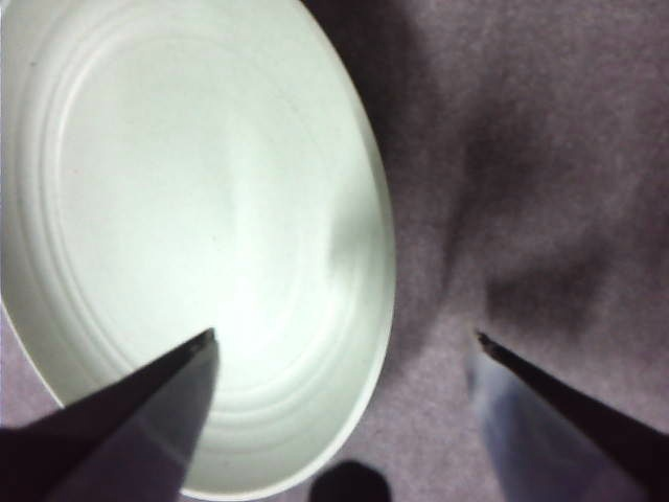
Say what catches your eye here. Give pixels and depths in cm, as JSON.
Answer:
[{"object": "mint-green plate", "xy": [189, 188], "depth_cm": 17.4}]

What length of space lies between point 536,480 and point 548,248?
60 mm

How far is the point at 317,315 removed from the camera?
161 millimetres

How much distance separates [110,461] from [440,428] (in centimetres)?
10.7

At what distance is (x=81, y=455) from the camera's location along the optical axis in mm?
71

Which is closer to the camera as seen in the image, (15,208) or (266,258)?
(266,258)

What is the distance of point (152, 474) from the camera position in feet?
0.309

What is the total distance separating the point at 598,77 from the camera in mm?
115

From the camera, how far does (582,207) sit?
12.3 centimetres

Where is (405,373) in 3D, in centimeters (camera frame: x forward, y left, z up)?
(15.7, -2.1, -4.1)

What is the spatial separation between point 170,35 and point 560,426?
0.537 feet

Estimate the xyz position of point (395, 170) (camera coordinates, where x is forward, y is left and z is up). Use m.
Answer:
(0.143, -0.016, 0.024)

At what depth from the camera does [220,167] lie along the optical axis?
0.544ft

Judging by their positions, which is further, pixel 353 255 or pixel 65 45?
pixel 65 45

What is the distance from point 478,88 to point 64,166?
172 mm

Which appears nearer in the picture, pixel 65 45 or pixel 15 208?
pixel 65 45

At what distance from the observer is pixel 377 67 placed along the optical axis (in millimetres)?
138

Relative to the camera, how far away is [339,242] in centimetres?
15.1
